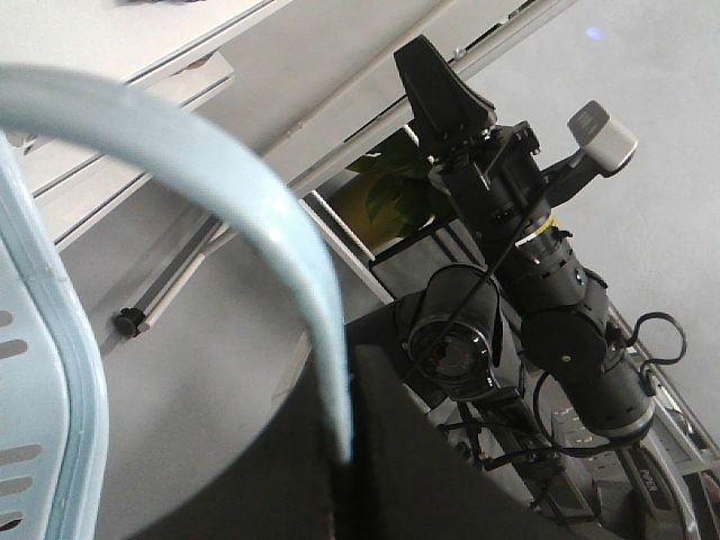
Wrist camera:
Report the depth value at point (487, 213). [inches] Roughly is fine.
=> Point (487, 213) is at a depth of 15 inches.
20 inches — is point (573, 223) closer than that to the camera?
=> No
camera to point (599, 252) longer than camera to point (440, 140)?
=> Yes
Is point (471, 469) out past 2 inches from the camera?
=> Yes
Estimate how far point (440, 140) lies from point (471, 469) in the physical scene. [inches] Roughly is fine.
=> The direct distance between point (471, 469) and point (440, 140) works out to 13 inches.
In this picture, how far from the camera is point (690, 224) (inches)? Roughly is fine.
=> Measured from the camera, point (690, 224) is 43 inches away.
Report the depth value at point (37, 120). [inches] Roughly is fine.
=> The photo places point (37, 120) at a depth of 3 inches.
